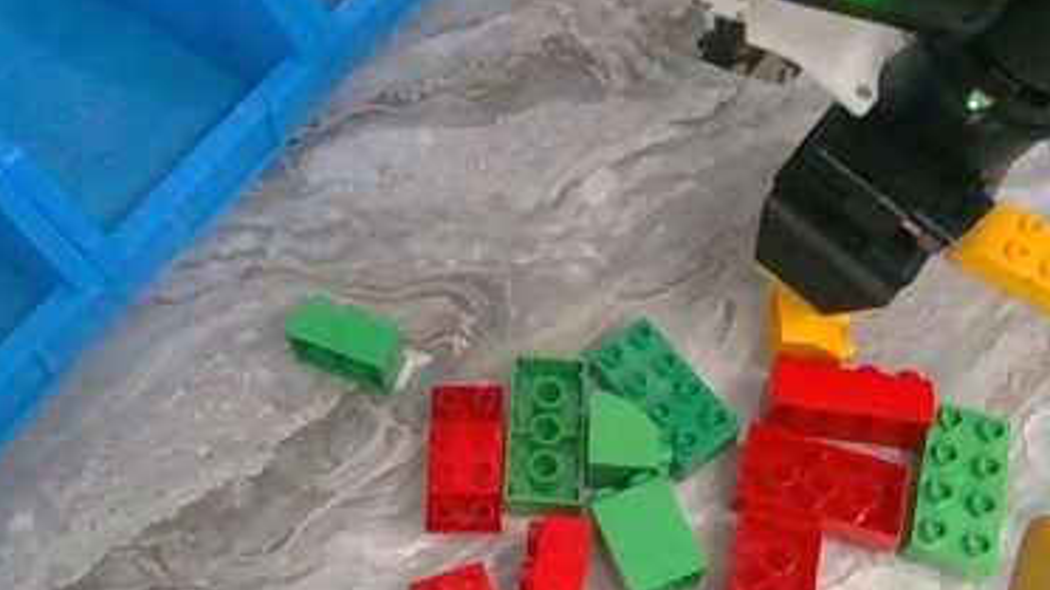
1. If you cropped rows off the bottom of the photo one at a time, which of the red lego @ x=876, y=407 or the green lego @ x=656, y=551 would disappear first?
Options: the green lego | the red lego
the green lego
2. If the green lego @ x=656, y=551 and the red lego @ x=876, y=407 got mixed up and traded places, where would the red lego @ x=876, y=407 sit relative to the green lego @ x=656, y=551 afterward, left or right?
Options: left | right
left
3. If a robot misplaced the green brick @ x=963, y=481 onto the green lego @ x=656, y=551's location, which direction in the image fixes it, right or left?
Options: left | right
right
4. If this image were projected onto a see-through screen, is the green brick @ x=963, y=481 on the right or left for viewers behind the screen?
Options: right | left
left
